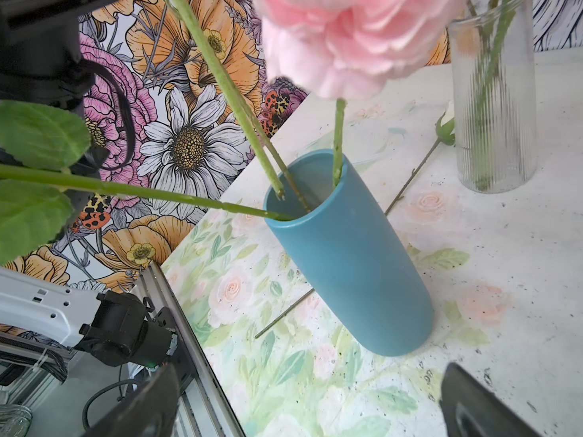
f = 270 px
Query: If the camera were focused on the pink bloom, would switching to the teal vase mean focusing nearer?
Result: no
Query: Suppose the teal vase and the pink bloom were shifted, keeping their distances from the camera, so it looked straight through both. Which would be at the back, the pink bloom or the teal vase?
Result: the teal vase
